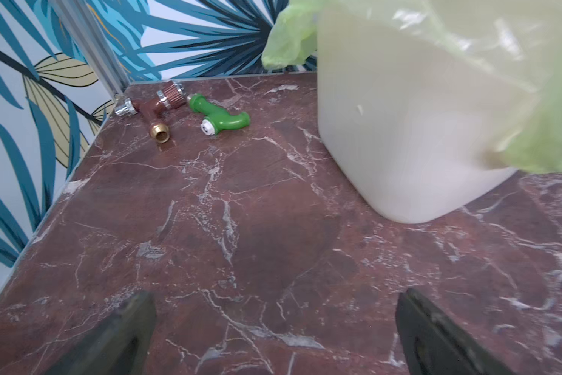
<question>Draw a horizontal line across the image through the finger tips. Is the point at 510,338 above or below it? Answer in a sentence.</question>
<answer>The point at 510,338 appears below the finger tips in the image.</answer>
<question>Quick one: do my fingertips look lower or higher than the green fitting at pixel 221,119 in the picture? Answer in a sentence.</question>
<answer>In the picture, the fingertips appear lower than the green fitting at pixel 221,119.</answer>
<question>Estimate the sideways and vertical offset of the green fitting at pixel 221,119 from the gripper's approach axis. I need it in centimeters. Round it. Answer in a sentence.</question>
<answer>Aligning the claw with the green fitting at pixel 221,119 in gripper coordinates takes 7 cm to the left and 3 cm down.</answer>
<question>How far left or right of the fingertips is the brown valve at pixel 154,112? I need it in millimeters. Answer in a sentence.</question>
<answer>Seen from the wrist camera, the brown valve at pixel 154,112 is offset from the fingertips by 182 mm to the left.</answer>
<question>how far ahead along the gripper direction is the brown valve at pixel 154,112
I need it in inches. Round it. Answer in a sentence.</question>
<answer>Looking down the gripper's axis, the fingertips are behind the brown valve at pixel 154,112 by 12 in.</answer>
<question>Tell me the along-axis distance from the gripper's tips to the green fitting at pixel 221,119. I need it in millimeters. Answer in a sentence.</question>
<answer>The axial distance from the jaws to the green fitting at pixel 221,119 is 277 mm.</answer>
